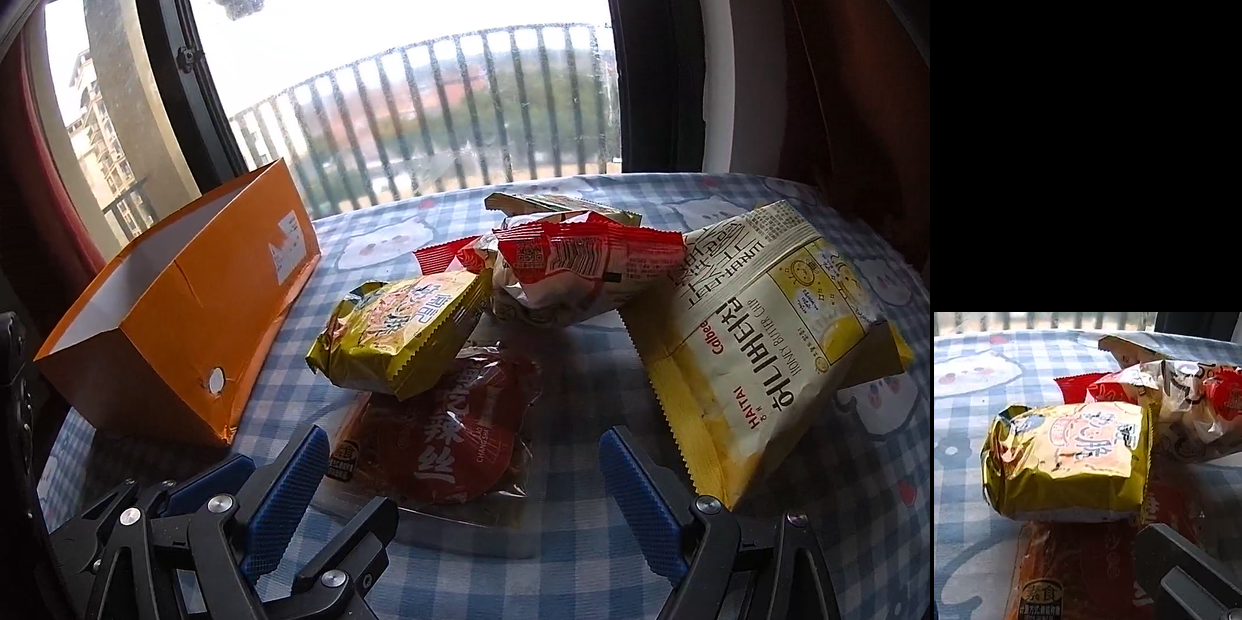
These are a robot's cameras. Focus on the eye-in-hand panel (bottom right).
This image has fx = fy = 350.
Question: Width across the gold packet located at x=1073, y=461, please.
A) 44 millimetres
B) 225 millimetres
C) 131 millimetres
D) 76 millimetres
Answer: D

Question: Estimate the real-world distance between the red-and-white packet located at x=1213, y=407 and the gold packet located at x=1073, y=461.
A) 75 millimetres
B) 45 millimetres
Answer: A

